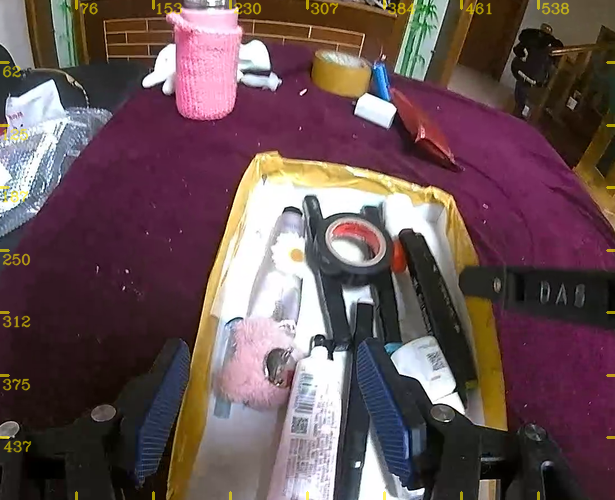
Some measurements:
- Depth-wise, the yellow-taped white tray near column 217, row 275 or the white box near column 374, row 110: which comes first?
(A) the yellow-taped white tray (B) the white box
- (A)
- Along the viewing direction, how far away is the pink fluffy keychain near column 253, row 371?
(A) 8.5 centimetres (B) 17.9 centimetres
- (B)
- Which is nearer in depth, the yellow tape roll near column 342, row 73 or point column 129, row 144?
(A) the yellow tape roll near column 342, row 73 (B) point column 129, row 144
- (B)
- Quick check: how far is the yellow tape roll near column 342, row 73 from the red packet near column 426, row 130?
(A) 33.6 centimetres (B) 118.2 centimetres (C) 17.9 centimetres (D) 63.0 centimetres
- (C)
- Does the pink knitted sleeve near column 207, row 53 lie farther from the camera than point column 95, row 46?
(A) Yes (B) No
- (B)
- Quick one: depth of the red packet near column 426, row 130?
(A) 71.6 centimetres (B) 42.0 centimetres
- (B)
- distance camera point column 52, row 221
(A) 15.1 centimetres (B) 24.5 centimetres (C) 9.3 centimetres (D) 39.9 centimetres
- (B)
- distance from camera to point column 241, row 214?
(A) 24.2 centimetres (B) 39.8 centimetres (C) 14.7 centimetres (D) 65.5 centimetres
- (A)
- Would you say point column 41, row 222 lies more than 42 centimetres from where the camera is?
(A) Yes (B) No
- (B)
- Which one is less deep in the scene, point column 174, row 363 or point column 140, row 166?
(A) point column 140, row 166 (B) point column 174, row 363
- (B)
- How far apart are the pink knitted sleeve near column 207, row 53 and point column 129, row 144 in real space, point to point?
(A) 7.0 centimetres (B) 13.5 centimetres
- (B)
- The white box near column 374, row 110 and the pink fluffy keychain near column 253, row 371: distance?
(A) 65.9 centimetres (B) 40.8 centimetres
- (B)
